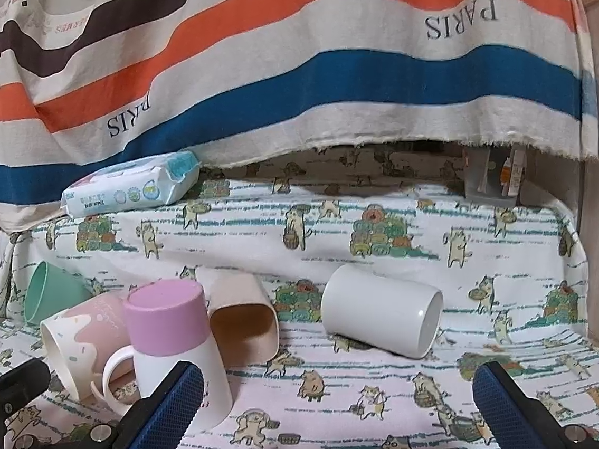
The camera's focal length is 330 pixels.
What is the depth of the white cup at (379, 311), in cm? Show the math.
Physical span: about 7.3 cm
Endpoints: (370, 345), (390, 277)
Span in the image = sqrt((390 - 370)^2 + (345 - 277)^2) = 71 px
Distance = focal length * physical span / span in the image = 330 * 7.3 / 71 = 33.9 cm
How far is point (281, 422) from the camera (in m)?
0.233
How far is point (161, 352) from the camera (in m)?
0.192
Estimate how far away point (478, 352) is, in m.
0.345
